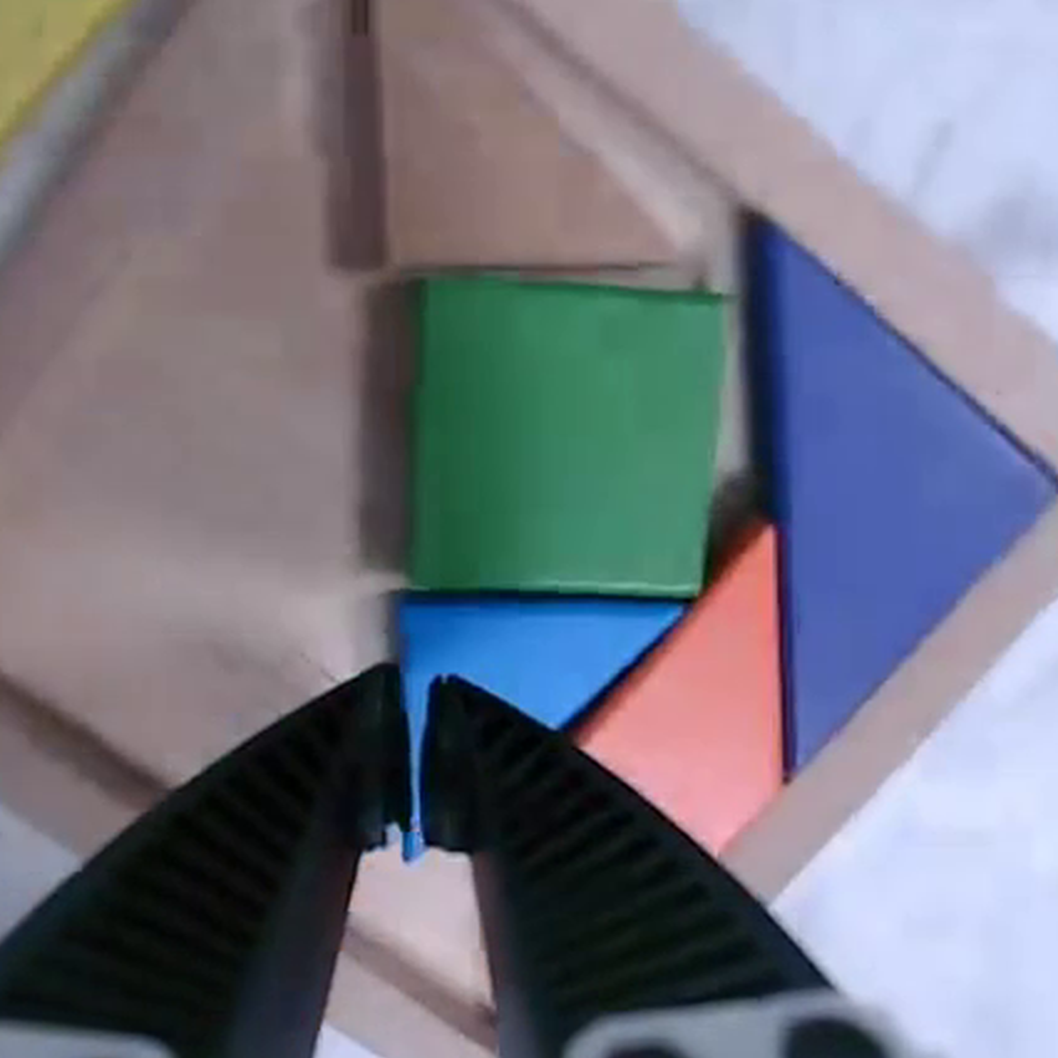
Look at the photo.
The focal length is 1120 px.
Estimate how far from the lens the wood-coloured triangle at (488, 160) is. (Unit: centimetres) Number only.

12.8

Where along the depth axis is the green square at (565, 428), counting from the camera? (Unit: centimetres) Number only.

12.8

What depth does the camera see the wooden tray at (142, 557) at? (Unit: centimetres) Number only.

13.9

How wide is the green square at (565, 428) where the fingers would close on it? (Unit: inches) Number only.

1.4

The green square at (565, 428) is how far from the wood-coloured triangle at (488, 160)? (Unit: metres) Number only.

0.032

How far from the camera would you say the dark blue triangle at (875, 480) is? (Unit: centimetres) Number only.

13.1

